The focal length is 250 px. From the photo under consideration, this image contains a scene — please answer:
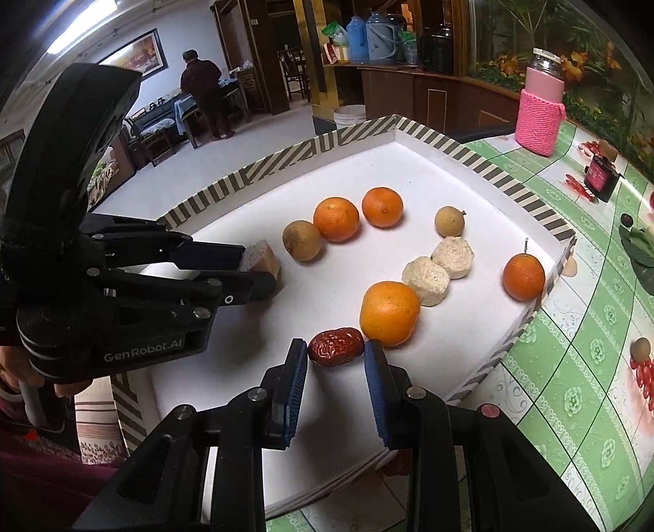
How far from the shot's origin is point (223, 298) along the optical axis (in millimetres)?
119

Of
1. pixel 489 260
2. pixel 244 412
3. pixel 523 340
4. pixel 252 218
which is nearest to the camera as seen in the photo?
pixel 244 412

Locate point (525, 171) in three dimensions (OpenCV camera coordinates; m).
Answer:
(0.257, -0.148, 0.241)

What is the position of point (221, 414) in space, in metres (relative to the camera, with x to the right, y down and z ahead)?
(-0.037, 0.043, 0.068)

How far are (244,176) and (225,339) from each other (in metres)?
0.138

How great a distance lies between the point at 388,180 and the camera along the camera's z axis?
220mm

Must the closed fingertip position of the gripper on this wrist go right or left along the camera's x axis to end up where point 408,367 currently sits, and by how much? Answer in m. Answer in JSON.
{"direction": "right", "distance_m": 0.040}

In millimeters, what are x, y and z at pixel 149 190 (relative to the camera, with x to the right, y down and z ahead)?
(-2131, -1059, 2200)

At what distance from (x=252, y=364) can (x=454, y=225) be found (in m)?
0.163

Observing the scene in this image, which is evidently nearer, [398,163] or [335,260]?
[335,260]

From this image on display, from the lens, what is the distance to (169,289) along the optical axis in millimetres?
88

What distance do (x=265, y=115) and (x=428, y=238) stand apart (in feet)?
12.703

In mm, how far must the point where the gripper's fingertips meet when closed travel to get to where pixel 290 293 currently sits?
54

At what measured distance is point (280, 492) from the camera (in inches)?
3.72

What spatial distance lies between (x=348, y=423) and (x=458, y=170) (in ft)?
0.765

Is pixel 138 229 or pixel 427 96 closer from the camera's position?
pixel 138 229

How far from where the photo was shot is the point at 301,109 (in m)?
2.940

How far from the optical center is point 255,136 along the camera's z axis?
245.5 cm

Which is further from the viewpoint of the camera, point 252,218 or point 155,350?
point 252,218

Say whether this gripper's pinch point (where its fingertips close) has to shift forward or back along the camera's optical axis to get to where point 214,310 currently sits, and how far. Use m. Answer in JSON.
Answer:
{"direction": "back", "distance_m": 0.025}

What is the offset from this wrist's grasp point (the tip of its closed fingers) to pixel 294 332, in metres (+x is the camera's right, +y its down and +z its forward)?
(-0.025, -0.006, 0.019)

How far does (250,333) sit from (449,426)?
126mm

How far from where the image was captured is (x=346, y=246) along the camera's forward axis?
0.180m

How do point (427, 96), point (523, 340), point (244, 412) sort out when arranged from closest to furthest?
point (244, 412) → point (523, 340) → point (427, 96)

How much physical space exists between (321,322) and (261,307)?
4.2 cm

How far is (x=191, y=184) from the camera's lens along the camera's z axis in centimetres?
197.9

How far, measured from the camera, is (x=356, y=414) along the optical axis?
0.117 m
